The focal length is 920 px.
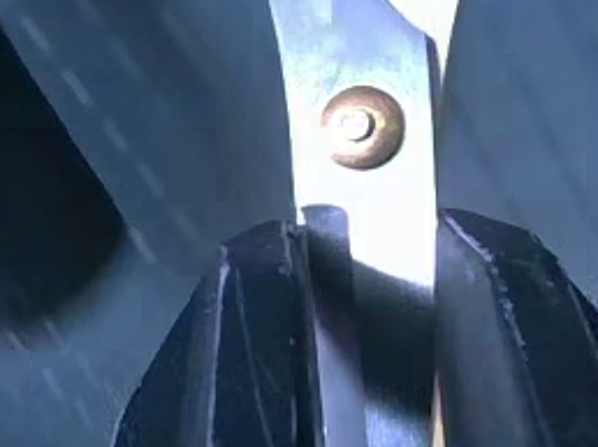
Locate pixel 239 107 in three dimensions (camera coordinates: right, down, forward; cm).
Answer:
(-2.2, -4.3, 33.7)

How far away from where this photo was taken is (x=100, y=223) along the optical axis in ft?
0.996

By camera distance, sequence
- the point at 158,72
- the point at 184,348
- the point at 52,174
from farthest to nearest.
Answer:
the point at 158,72 > the point at 52,174 > the point at 184,348

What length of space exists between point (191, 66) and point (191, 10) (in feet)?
0.072

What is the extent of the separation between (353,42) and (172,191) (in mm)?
269

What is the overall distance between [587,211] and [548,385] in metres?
0.277

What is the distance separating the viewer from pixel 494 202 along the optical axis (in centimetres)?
34.1

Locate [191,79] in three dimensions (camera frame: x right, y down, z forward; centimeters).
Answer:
(-4.0, -5.3, 33.2)

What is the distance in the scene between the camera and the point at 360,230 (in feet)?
0.340

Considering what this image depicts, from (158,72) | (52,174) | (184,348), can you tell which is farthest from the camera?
(158,72)

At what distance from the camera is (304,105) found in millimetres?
105

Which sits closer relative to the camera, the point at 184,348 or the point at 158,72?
the point at 184,348

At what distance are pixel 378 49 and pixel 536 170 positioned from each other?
238 millimetres

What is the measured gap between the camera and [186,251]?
0.385 m

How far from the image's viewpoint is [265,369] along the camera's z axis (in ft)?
0.241

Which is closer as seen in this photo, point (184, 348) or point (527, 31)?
point (184, 348)

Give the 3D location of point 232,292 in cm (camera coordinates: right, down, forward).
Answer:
(-0.6, 0.6, 8.4)

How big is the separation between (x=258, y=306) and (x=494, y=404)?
2.2cm

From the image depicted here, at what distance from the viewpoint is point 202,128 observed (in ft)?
1.132

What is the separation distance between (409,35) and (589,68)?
217mm

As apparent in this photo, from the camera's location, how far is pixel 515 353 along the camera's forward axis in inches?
2.96

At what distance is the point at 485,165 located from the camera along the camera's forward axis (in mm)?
332
